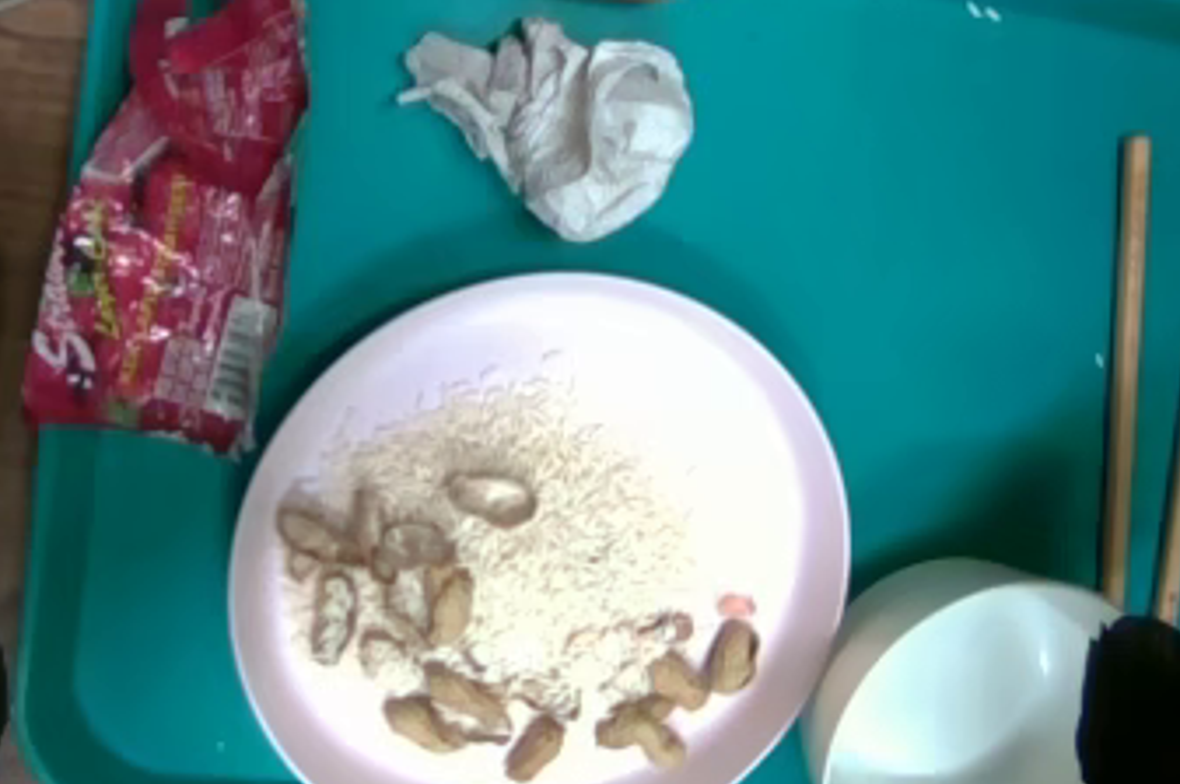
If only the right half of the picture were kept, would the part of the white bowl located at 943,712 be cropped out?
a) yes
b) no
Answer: b
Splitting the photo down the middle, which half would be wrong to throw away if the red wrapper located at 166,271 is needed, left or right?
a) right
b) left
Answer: b
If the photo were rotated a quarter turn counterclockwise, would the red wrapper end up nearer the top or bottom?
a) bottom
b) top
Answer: a
